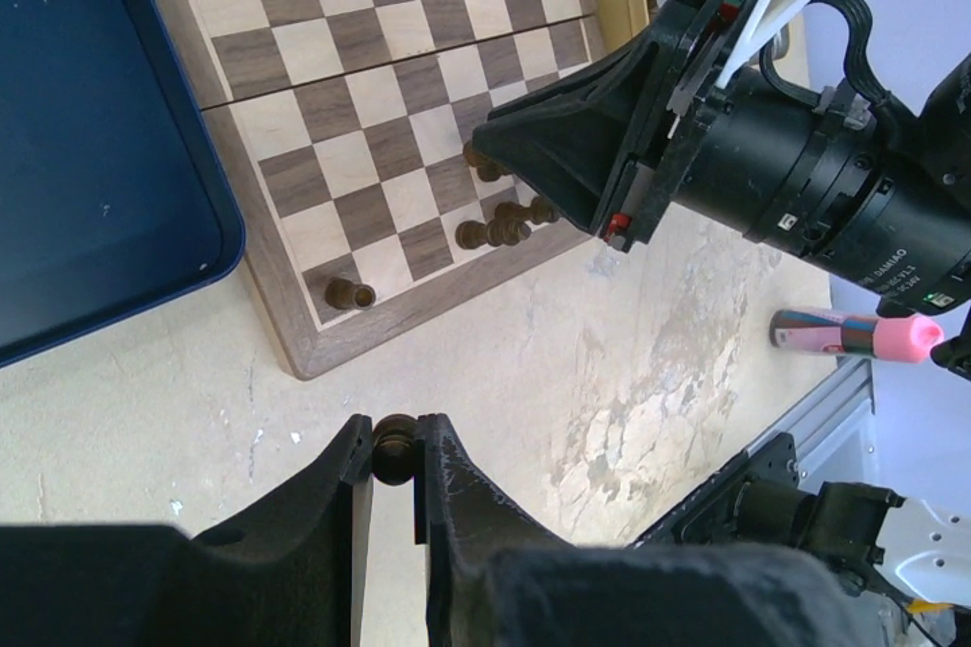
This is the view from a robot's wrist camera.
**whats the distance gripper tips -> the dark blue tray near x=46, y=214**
8.6 in

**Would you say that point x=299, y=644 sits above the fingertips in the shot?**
no

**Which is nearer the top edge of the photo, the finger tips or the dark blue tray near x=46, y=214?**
the dark blue tray near x=46, y=214

